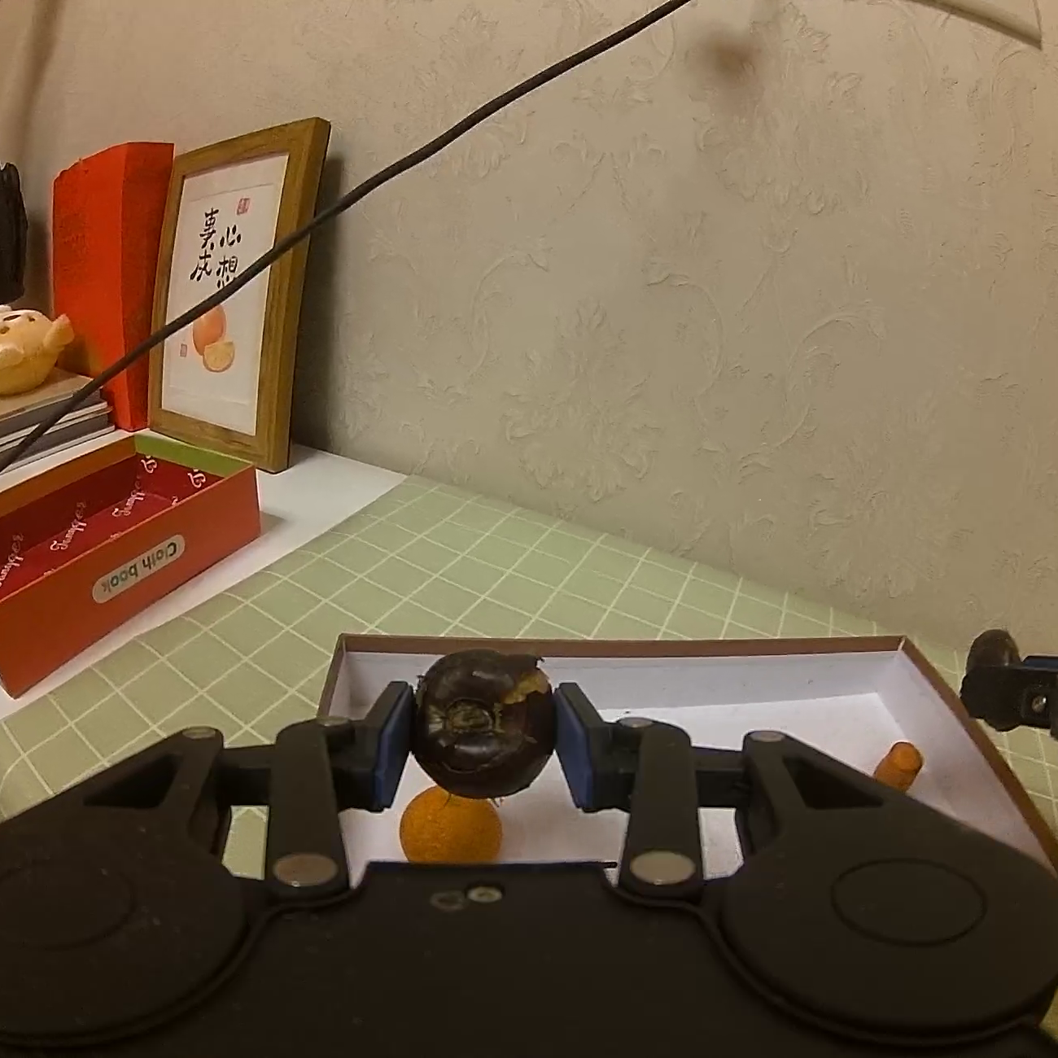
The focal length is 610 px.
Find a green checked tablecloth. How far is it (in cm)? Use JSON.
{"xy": [501, 570], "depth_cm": 41.9}
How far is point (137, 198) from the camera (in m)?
0.537
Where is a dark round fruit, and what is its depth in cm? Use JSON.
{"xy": [483, 733], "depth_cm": 13.0}
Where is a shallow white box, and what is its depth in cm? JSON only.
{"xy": [664, 664], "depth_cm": 29.4}
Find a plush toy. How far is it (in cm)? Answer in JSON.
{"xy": [5, 351], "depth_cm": 54.1}
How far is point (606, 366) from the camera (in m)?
0.453
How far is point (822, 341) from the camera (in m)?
0.362
